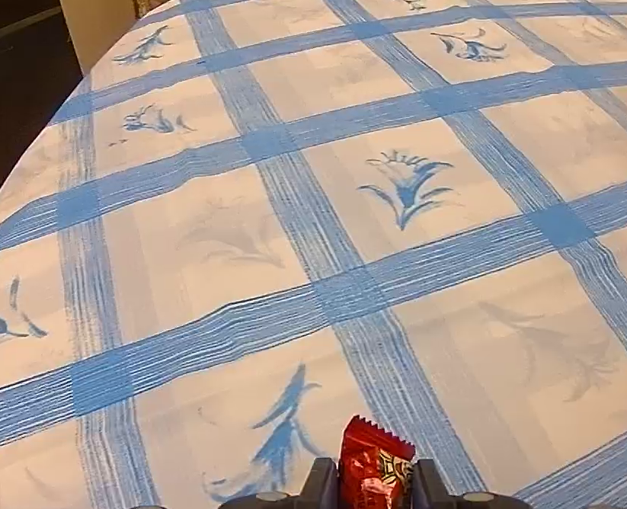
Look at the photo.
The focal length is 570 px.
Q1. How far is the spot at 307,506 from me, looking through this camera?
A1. Approx. 10.0 cm.

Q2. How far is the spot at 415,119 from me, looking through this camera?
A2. Approx. 33.1 cm.

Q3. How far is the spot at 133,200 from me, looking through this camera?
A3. Approx. 30.0 cm.

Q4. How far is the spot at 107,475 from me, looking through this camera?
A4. Approx. 19.8 cm.

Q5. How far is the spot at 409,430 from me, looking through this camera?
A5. Approx. 20.2 cm.

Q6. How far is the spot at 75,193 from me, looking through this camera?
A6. Approx. 31.0 cm.

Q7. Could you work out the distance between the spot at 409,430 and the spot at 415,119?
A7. Approx. 19.7 cm.

